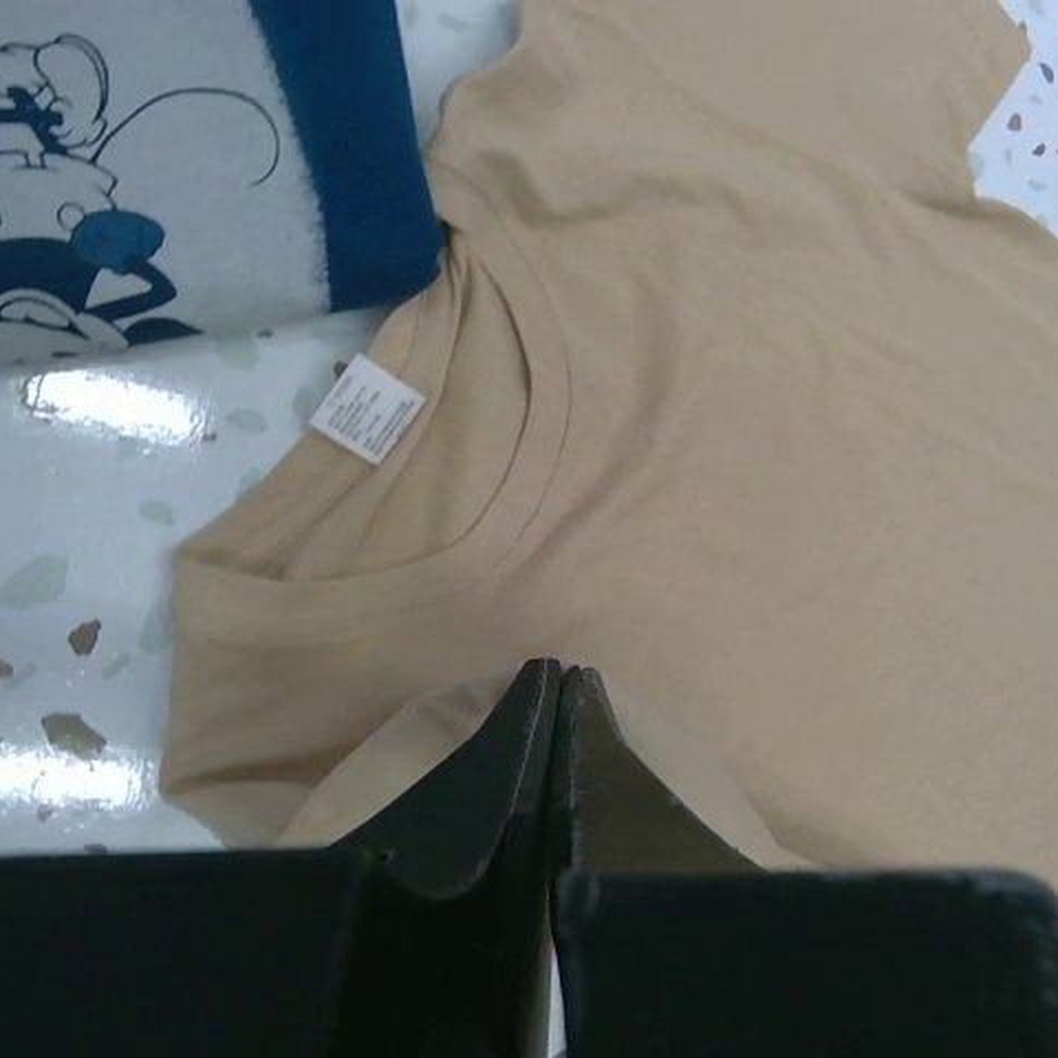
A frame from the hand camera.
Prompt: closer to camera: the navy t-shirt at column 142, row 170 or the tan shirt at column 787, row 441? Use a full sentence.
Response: Of the navy t-shirt at column 142, row 170 and the tan shirt at column 787, row 441, the camera is closer to the navy t-shirt.

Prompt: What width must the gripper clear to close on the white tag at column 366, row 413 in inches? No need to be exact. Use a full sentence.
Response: The true width of the white tag at column 366, row 413 is 1 in.

